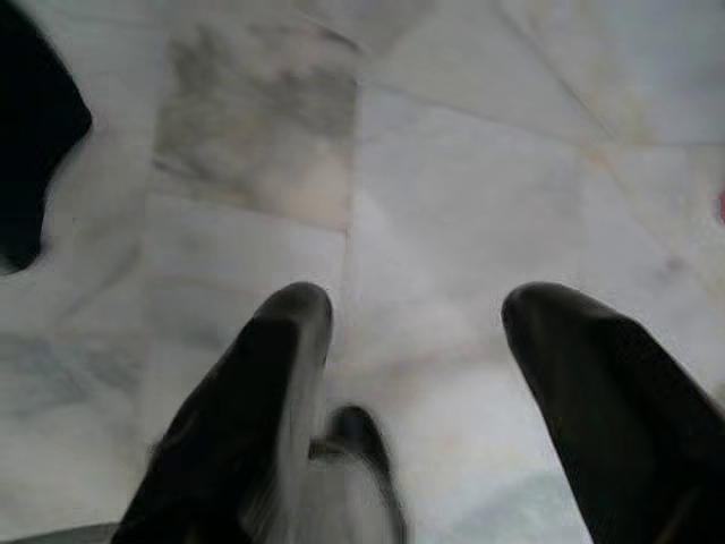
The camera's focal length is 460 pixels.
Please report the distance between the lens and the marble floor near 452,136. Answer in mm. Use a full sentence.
From the viewpoint of this photo, the marble floor near 452,136 is 654 mm away.
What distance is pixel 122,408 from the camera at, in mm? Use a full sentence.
Measured from the camera, pixel 122,408 is 623 mm away.
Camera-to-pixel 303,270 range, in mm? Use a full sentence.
Pixel 303,270 appears at a camera distance of 636 mm.
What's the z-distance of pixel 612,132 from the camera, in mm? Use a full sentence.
From the lens, pixel 612,132 is about 658 mm away.
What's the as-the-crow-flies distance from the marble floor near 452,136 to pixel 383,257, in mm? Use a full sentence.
The estimated distance from pixel 383,257 to the marble floor near 452,136 is 202 mm.
